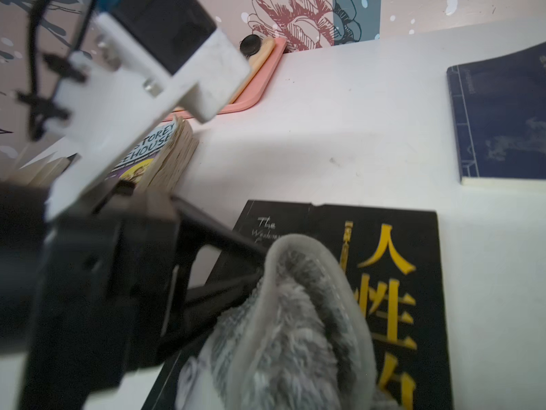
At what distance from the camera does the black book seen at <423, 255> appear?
13 cm.
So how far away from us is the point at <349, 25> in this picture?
40 cm.
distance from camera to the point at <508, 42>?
25 cm.
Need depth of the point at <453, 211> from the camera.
15 cm.
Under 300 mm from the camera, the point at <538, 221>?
Yes.
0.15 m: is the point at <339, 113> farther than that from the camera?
Yes.
